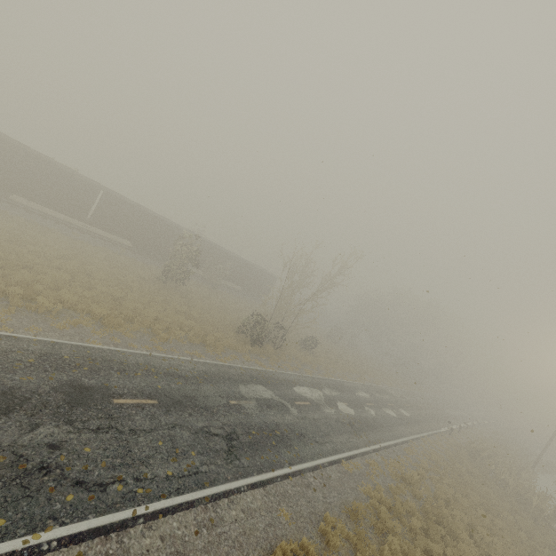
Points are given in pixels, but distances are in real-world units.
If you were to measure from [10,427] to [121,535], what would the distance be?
3627 millimetres

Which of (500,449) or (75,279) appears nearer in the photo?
(75,279)

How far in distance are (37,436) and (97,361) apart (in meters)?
4.15

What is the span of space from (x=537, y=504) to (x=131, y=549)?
27.1 m

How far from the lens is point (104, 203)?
27.1m

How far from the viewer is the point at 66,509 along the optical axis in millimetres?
5789

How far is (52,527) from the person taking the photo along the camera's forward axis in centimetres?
541

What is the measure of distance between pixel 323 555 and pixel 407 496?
26.8 ft

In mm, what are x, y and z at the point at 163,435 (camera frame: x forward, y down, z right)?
(8928, 4998, -3606)

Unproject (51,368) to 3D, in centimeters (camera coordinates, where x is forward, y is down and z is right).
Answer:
(915, 294, -734)

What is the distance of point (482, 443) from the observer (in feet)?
91.2

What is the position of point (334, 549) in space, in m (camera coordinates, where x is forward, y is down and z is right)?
(8.52, 8.17, 1.70)

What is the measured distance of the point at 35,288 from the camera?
1372 cm

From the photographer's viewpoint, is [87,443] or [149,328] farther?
[149,328]

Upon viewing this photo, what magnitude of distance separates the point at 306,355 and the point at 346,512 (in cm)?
1791

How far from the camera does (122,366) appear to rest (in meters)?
11.2

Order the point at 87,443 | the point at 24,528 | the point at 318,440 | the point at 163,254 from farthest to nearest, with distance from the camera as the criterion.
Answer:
the point at 163,254
the point at 318,440
the point at 87,443
the point at 24,528

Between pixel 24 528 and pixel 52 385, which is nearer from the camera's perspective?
pixel 24 528

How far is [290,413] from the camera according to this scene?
14918 millimetres

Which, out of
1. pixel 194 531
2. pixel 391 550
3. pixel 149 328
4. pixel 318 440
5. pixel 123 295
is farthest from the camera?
pixel 123 295
